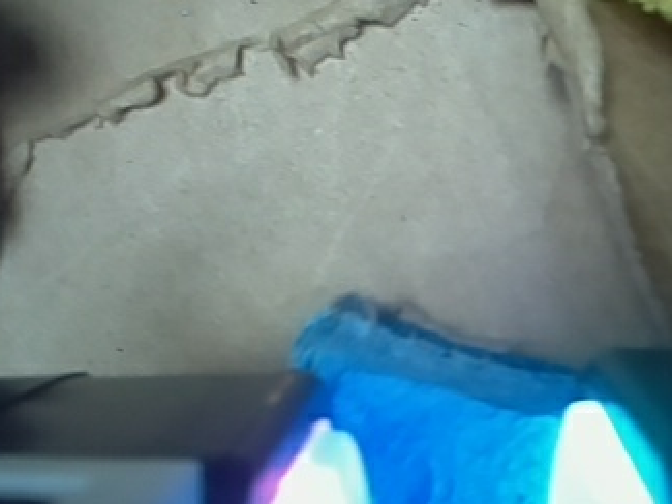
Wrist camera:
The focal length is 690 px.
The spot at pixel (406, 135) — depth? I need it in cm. 8.0cm
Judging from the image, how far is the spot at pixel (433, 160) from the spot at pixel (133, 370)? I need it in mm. 44mm
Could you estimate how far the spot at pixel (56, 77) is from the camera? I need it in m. 0.089m
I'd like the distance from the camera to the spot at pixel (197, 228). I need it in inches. 3.3in
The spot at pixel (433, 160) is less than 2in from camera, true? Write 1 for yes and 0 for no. 0
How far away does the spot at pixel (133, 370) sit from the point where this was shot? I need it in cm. 8.7cm
